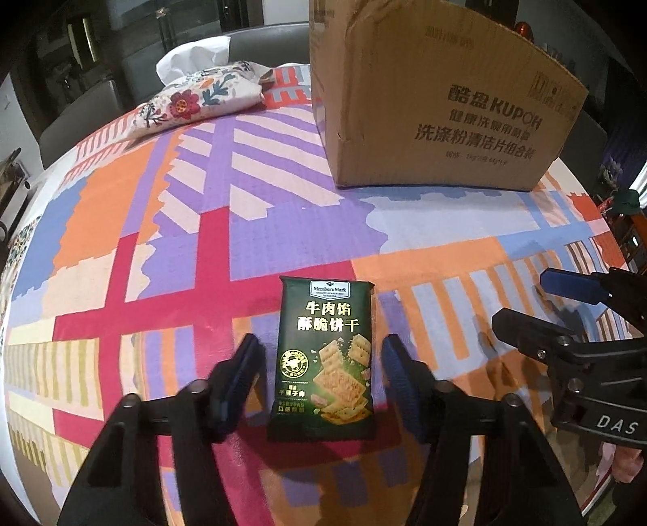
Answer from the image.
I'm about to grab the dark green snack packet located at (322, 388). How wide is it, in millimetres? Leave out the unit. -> 46
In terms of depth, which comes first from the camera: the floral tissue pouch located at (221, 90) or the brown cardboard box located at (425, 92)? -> brown cardboard box
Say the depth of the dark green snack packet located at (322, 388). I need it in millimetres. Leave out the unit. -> 108
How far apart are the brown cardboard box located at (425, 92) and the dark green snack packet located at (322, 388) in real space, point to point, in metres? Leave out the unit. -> 0.173
